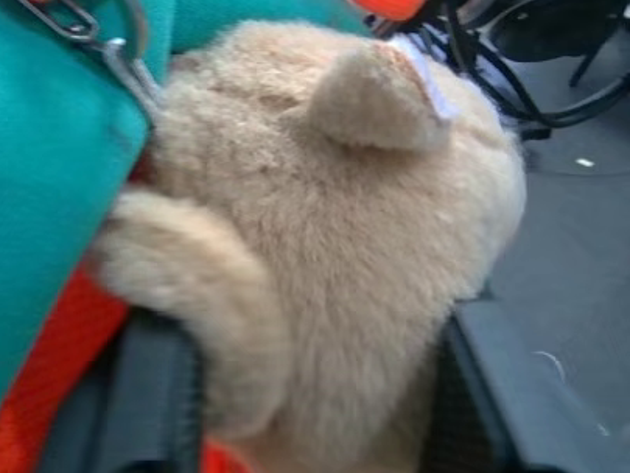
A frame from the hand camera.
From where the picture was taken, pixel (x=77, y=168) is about 0.071 m away.
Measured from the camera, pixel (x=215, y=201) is 0.076 m away.
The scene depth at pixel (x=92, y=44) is 0.073 m.
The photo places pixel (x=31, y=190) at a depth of 0.067 m.
